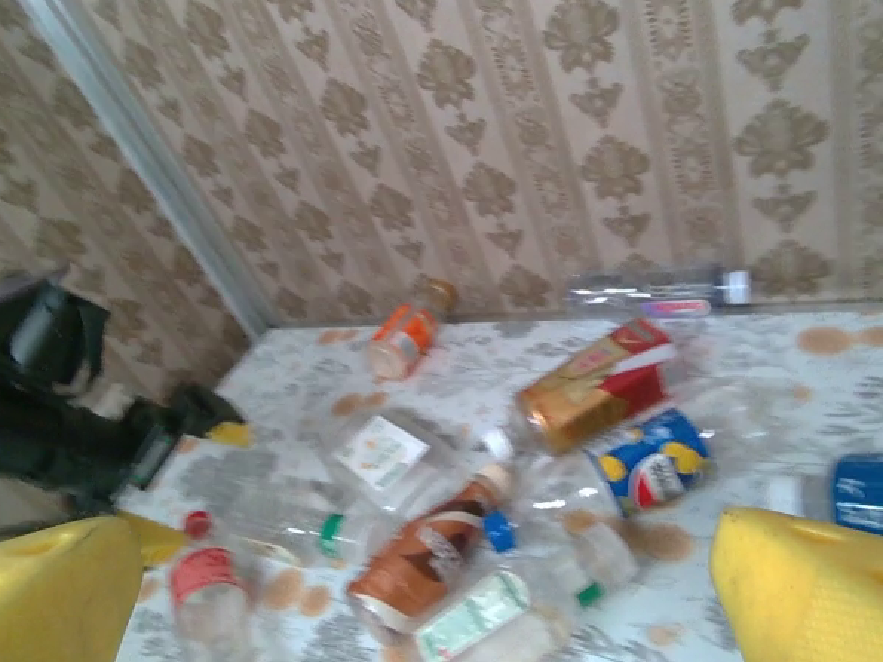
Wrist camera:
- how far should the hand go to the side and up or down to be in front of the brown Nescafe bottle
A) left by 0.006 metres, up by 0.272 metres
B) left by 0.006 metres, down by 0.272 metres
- B
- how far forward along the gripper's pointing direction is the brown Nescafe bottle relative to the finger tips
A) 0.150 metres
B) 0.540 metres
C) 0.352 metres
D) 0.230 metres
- D
